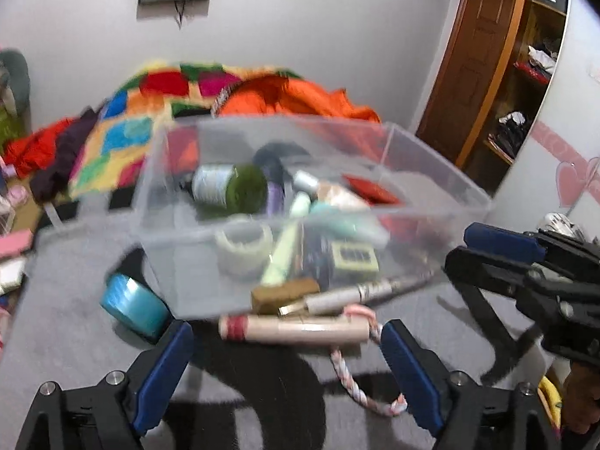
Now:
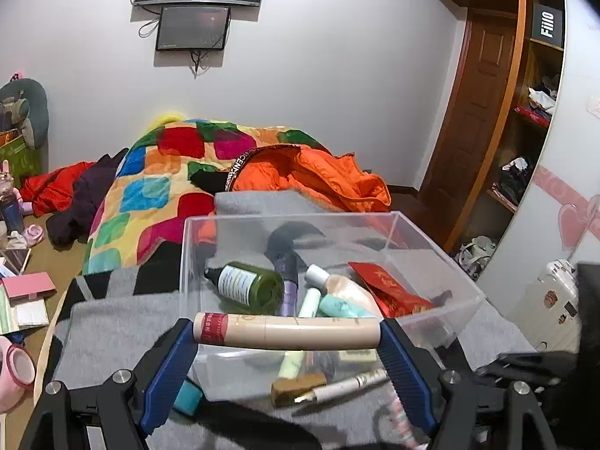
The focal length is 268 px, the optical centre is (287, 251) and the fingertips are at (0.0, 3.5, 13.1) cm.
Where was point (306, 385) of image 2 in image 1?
[294, 292]
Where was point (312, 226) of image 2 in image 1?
[301, 148]
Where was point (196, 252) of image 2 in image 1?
[171, 165]
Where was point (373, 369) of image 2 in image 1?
[376, 279]
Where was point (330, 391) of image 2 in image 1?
[324, 300]
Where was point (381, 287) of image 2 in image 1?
[378, 197]
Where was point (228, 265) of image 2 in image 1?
[203, 165]
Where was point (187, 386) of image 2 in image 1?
[147, 296]
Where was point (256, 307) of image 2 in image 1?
[235, 209]
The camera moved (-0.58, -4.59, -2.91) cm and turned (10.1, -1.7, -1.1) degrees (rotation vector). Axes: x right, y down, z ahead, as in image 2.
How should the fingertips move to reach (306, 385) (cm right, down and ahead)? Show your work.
Match in image 1: (294, 292)
Lens distortion: too large to triangulate
Estimated depth ≈ 17.4 cm
Right of the camera ≈ 1.3 cm
Down from the camera ≈ 9.6 cm
Offset = (right, down, depth) - fingertips = (1.3, 9.6, 17.4) - (0.0, 3.5, 13.1) = (1.3, 6.1, 4.3) cm
Would closing now pinch that exact spot? no
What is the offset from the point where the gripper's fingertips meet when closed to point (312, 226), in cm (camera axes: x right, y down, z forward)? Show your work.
Match in image 1: (301, 148)
Lens distortion: too large to triangulate
Estimated depth ≈ 29.2 cm
Right of the camera = (x - centre x) × depth / focal length = (312 - 287) × 29.2 / 268 = 2.7 cm
Down from the camera = (y - centre y) × depth / focal length = (226 - 251) × 29.2 / 268 = -2.7 cm
Offset = (right, down, depth) - fingertips = (2.7, -2.7, 29.2) - (0.0, 3.5, 13.1) = (2.7, -6.2, 16.1) cm
Would closing now pinch that exact spot? no
